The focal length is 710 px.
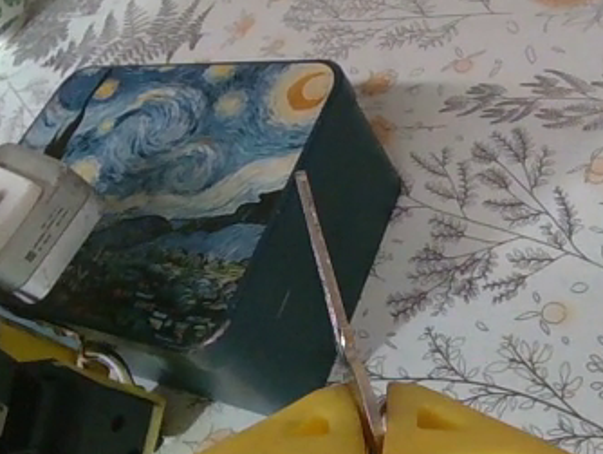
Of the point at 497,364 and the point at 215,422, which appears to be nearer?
the point at 497,364

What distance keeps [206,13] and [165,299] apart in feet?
1.016

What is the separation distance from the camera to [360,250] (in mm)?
303

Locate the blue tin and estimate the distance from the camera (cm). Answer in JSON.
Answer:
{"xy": [203, 203], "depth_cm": 26.3}

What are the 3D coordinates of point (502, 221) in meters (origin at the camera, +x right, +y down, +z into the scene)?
(0.086, -0.002, 0.296)

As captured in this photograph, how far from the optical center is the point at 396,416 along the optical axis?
8.3cm

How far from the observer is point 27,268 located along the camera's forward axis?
0.806 ft

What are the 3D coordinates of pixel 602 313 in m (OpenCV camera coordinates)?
(0.111, 0.032, 0.256)

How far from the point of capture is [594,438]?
23.5 centimetres

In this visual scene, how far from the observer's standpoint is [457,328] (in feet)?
0.917

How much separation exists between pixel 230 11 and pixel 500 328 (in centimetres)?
31.4

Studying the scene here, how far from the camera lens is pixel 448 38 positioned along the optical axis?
373 millimetres

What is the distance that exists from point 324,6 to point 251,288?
10.31 inches

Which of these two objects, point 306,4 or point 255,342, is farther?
point 306,4

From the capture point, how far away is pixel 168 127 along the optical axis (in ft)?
0.980

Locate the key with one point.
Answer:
(329, 277)

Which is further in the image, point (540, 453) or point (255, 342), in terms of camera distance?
point (255, 342)

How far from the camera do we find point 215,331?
0.229 meters

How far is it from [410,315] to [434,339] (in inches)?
0.61
